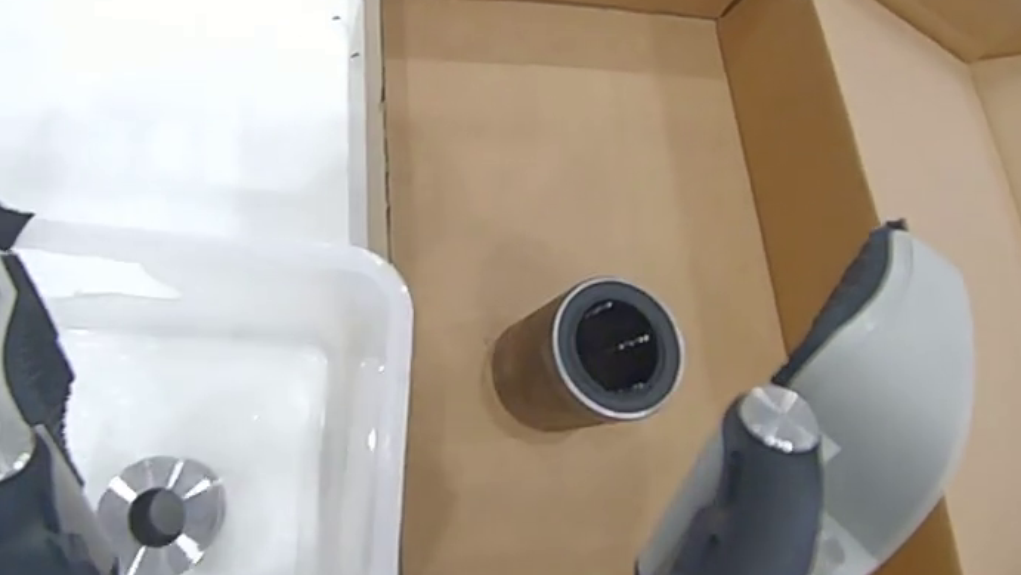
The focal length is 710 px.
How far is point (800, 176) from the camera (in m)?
0.334
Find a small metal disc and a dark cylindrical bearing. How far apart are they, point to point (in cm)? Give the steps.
Small metal disc: pixel (164, 512), depth ≈ 22.5 cm
Dark cylindrical bearing: pixel (603, 354), depth ≈ 26.6 cm
Offset in the image plane ≈ 15.7 cm
Depth offset = 26.6 - 22.5 = 4.1 cm
Straight-line distance = sqrt(offset in the image plane^2 + depth offset^2) = sqrt(15.7^2 + 4.1^2) = 16.2 cm
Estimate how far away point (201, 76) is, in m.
0.336
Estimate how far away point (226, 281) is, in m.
0.233
